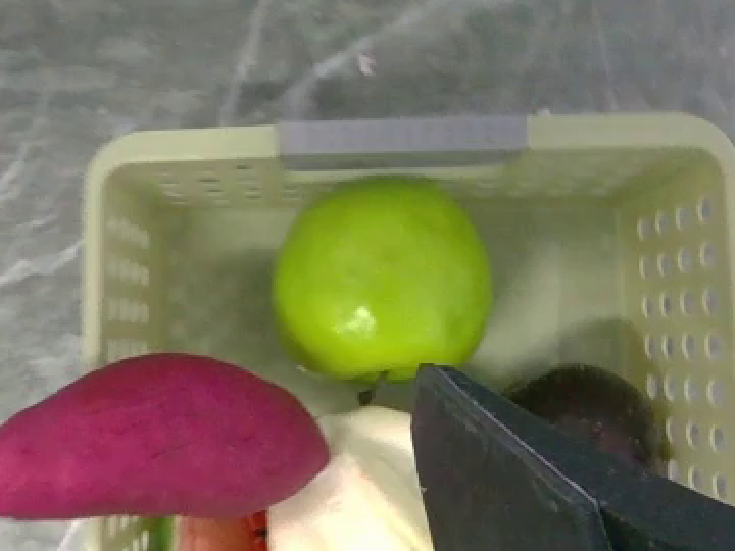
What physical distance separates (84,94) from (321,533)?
21.3 cm

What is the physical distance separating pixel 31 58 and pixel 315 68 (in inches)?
4.96

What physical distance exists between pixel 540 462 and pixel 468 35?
310mm

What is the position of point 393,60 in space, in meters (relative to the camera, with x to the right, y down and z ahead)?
(0.009, -0.091, 0.384)

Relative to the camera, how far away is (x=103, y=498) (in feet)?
0.801

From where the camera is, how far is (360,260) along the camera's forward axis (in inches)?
11.88

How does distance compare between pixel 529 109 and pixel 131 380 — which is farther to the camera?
pixel 529 109

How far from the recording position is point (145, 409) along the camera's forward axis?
251mm

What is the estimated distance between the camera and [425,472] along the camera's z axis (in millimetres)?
144

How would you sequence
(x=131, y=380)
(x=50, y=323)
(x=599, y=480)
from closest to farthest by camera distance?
(x=599, y=480)
(x=131, y=380)
(x=50, y=323)

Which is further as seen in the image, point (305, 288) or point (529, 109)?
point (529, 109)

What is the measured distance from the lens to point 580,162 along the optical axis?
1.042 ft

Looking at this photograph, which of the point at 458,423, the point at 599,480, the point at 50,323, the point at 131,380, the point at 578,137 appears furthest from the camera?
the point at 50,323

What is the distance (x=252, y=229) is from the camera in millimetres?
372

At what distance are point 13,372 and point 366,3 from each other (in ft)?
0.722

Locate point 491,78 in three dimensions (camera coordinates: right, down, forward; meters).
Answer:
(0.050, -0.083, 0.386)

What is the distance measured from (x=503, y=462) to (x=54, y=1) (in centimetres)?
34.2

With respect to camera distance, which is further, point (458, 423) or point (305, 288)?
point (305, 288)

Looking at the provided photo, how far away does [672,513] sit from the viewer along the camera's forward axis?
8.8 cm

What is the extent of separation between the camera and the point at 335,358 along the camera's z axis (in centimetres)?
30.5

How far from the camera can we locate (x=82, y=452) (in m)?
0.240

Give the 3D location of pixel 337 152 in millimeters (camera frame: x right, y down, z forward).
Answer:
(-11, -40, 293)

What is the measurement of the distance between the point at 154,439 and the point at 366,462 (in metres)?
0.078
